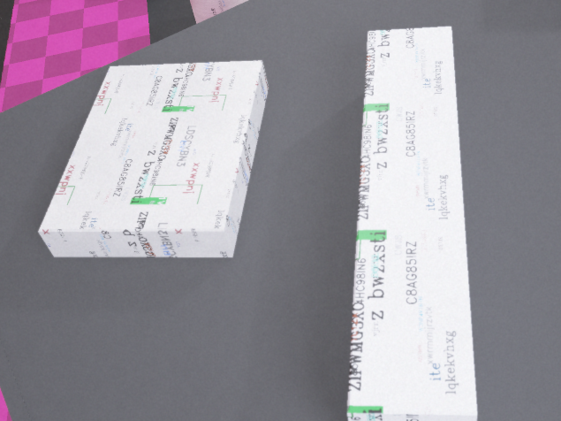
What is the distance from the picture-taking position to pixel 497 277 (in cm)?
30.9

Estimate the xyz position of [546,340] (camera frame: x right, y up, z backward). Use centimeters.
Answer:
(10.3, -5.0, -28.7)

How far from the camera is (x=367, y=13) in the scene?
44.5 centimetres

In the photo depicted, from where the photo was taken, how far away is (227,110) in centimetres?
37.6

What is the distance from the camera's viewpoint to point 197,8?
870 mm

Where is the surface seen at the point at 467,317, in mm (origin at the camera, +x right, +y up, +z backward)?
(65, -37, -257)

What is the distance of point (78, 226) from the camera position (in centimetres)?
33.9

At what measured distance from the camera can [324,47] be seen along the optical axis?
43.0 cm

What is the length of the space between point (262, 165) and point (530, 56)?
0.16 metres

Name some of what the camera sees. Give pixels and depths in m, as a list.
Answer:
- box [161, 163]: 0.358 m

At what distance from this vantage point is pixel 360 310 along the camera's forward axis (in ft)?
0.87

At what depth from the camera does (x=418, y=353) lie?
25.1 centimetres
